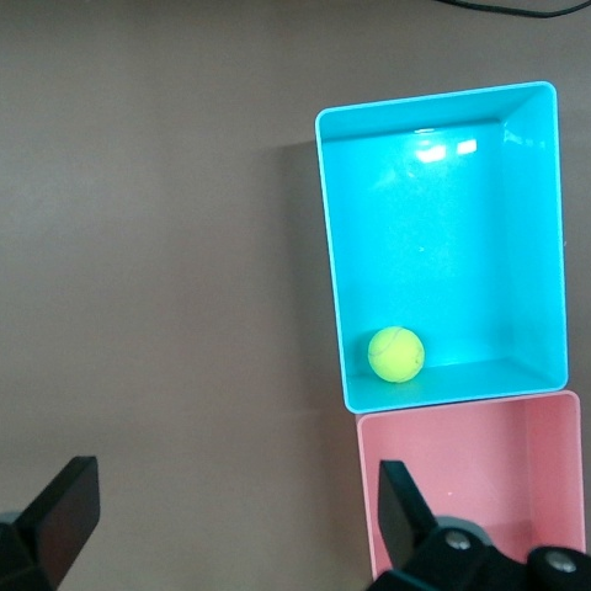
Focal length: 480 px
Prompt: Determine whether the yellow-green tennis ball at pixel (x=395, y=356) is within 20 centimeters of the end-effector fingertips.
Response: No.

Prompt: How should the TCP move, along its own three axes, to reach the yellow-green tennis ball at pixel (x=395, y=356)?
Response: 15.9 centimeters right, then 5.6 centimeters down, then 39.5 centimeters forward.

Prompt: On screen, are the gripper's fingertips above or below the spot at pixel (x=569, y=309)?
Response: Below.

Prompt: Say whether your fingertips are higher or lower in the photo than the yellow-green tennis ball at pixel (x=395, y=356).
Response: Lower.

